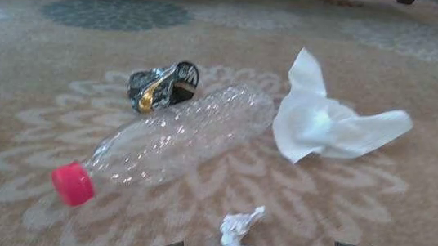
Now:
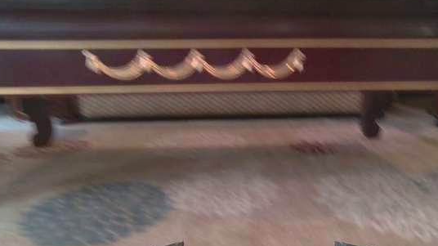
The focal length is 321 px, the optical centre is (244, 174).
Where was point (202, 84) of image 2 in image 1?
out of view
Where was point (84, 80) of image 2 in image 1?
out of view
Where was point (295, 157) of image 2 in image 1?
[321, 5]
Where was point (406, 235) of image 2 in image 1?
[426, 59]
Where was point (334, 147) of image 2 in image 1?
[363, 4]
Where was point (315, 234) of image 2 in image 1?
[337, 48]
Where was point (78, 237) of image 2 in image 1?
[100, 24]
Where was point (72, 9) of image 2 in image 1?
out of view
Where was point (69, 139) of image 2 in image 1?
out of view
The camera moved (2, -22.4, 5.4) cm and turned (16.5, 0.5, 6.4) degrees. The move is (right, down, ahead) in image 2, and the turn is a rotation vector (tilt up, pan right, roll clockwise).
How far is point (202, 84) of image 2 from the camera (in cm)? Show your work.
Same point in image 1: out of view, so can't triangulate
Depth ≈ 69.7 cm
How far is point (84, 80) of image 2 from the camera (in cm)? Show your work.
Same point in image 1: out of view, so can't triangulate
Depth ≈ 67.4 cm
